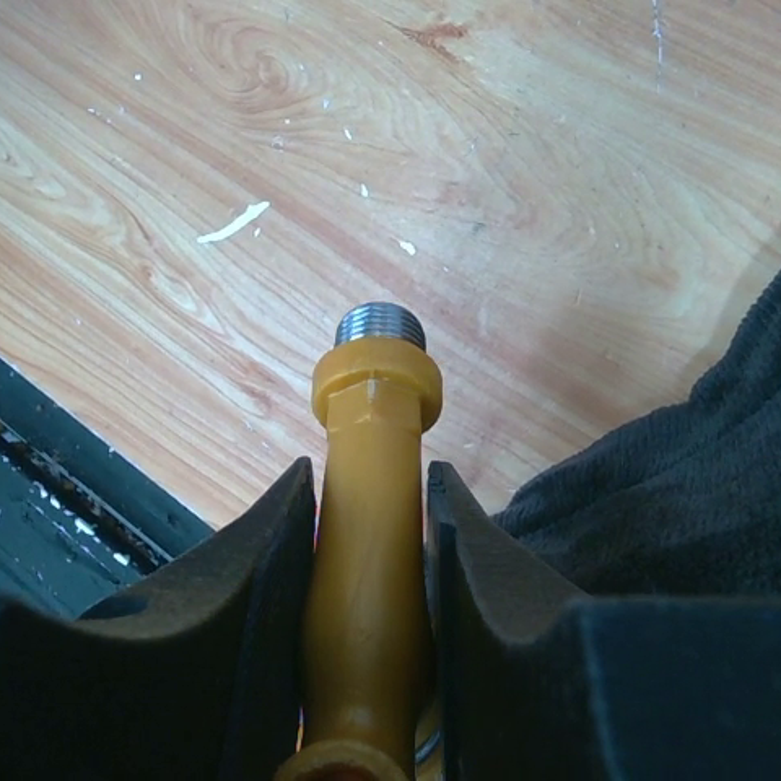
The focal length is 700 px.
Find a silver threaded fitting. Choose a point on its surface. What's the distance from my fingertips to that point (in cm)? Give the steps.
Where the fingertips would meet: at (377, 478), depth ≈ 14.9 cm
Silver threaded fitting: at (375, 318), depth ≈ 15.2 cm
Ahead = object depth - fingertip depth = 15.2 - 14.9 = 0.3 cm
Right of the fingertips ≈ -0.1 cm
Down from the fingertips ≈ -3.4 cm
Straight-line distance = sqrt(ahead^2 + right^2 + down^2) = sqrt(0.3^2 + (-0.1)^2 + (-3.4)^2) = 3.4 cm
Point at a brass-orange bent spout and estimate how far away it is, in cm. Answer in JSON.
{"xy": [375, 386], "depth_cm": 13.9}
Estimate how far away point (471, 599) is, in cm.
7.7
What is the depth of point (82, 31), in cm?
28.3
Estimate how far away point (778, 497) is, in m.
0.129
